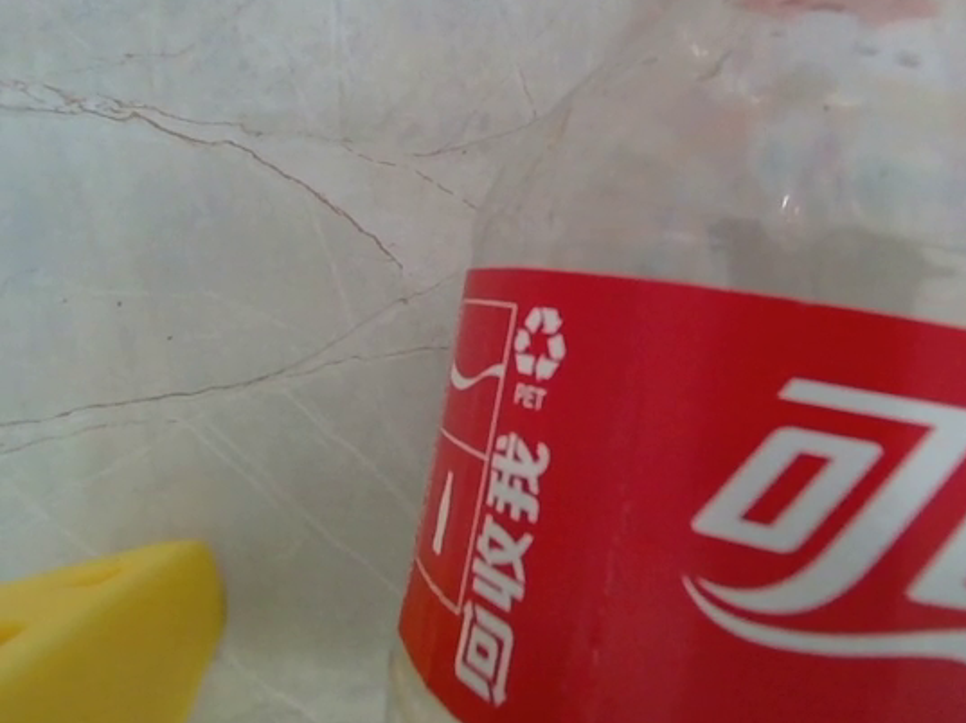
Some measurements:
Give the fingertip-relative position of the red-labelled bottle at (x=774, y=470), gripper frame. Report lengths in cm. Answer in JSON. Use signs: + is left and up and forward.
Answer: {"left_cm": -1.4, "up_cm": 3.9, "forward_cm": -2.7}
